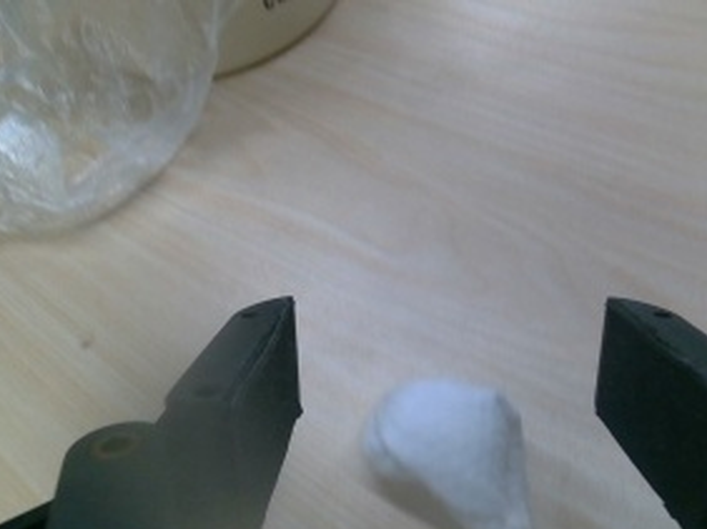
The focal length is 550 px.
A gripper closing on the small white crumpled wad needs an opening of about 4.3 centimeters.
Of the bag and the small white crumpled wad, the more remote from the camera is the bag.
